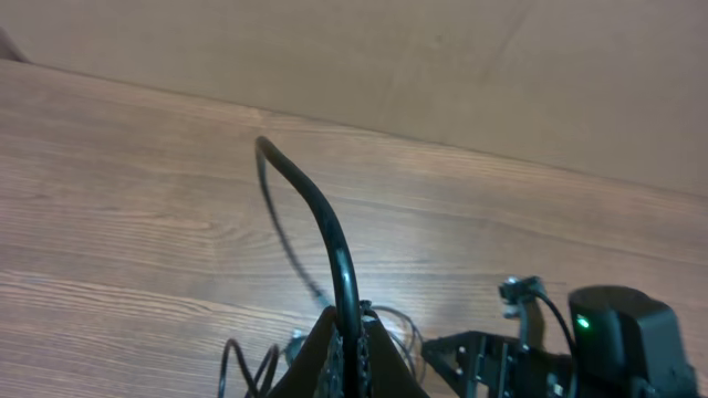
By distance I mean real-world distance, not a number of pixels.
* **Euclidean pixel 352,207–pixel 155,347:** 36 centimetres
* **pixel 648,38 range from camera:** 49 centimetres
* **distance camera to pixel 295,61:** 60 centimetres
